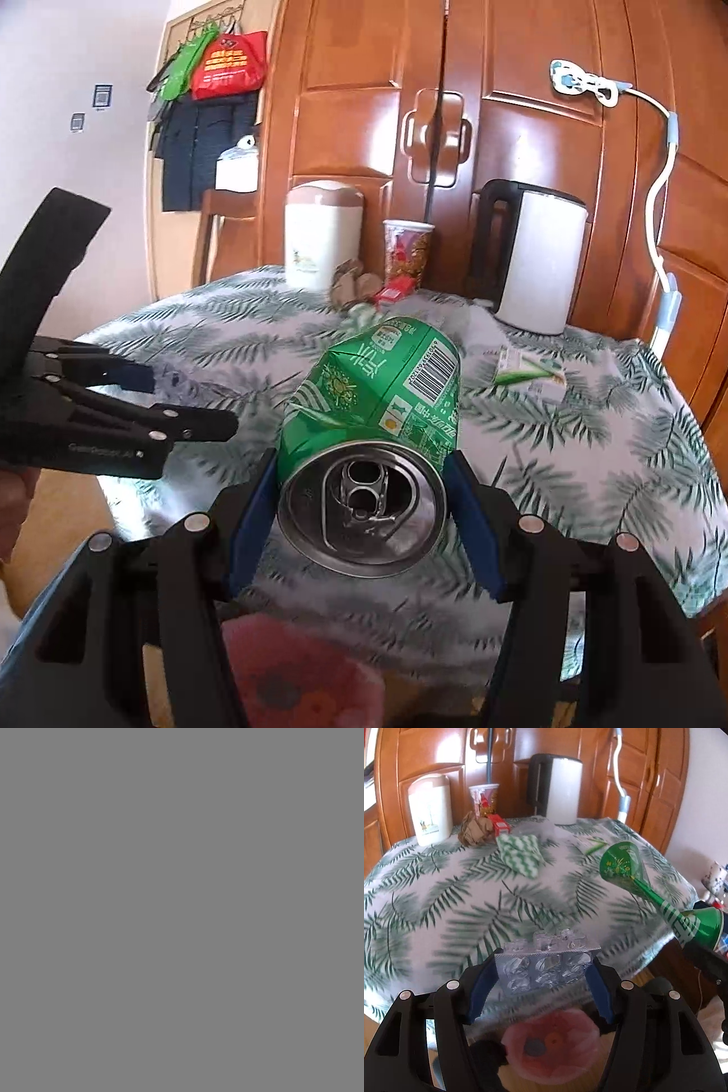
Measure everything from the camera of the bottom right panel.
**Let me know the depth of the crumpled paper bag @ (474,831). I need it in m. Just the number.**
0.303

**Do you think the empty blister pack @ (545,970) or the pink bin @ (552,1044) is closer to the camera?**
empty blister pack

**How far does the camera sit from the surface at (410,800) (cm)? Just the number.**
25.0

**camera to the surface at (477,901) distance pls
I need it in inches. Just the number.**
8.4

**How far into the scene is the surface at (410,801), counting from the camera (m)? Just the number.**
0.252

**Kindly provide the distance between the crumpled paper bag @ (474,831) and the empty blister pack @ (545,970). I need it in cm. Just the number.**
31.9

